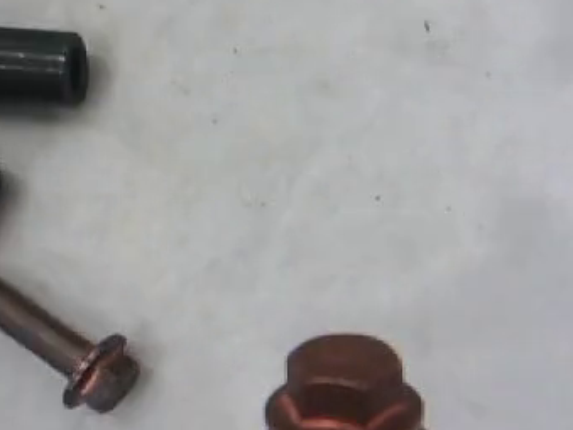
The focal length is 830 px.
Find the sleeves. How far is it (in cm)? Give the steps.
Pixel: (2, 61)
Edges: (1, 99), (5, 28)
Size in pixels = √((5 − 1)² + (99 − 28)²) = 71 px
Physical size ≈ 1.6 cm
Distance = focal length × physical size ÷ size in pixels = 830 × 1.6 ÷ 71 = 18.7 cm
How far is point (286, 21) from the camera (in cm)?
20.3
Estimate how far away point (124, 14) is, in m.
0.202
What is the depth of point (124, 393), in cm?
20.5
